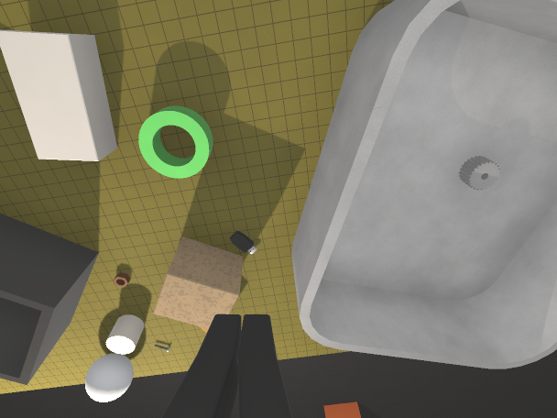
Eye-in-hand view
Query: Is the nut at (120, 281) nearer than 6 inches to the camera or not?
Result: no
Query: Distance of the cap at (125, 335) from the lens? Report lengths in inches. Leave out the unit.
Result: 12.4
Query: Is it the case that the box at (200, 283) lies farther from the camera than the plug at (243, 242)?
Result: no
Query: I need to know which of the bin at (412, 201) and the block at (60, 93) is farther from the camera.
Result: bin
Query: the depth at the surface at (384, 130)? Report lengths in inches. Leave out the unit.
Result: 9.5
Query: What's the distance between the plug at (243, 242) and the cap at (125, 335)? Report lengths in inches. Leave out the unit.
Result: 6.5
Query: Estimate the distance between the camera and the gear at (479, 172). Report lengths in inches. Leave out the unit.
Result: 9.7
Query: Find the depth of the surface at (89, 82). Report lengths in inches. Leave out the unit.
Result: 7.9
